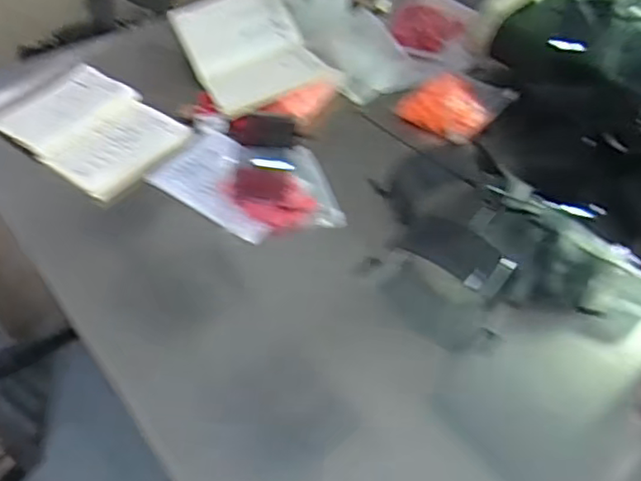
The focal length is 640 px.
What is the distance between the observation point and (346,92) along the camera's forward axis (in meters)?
0.995

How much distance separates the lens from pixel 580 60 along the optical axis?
87.4 centimetres

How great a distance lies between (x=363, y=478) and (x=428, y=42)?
36.73 inches

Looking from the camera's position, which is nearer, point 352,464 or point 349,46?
point 349,46

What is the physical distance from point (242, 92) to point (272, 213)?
0.778 feet

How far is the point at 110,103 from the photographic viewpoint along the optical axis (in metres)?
0.920

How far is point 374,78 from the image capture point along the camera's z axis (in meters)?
1.040

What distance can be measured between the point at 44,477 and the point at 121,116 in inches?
34.05

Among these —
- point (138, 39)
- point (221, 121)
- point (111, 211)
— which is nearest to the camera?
point (221, 121)

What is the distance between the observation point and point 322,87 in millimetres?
960

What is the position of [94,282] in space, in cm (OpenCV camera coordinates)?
(-63.3, 11.7, 179.0)

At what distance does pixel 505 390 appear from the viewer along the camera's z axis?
1149 millimetres

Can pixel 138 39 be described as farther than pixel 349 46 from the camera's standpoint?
Yes

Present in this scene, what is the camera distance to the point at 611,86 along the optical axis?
32.68 inches

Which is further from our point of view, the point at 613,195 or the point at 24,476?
the point at 24,476

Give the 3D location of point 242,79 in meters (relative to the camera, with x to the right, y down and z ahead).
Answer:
(-0.116, -0.240, 0.953)

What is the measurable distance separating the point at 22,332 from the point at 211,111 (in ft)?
2.898

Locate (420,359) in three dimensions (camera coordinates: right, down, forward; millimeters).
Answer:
(215, 256, 1382)

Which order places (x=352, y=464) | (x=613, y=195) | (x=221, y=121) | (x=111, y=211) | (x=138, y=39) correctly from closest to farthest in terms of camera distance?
(x=613, y=195), (x=221, y=121), (x=138, y=39), (x=352, y=464), (x=111, y=211)

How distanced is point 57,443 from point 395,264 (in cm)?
98.3

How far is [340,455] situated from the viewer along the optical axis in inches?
58.51

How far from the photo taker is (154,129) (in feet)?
2.968

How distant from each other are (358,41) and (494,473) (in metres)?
0.806
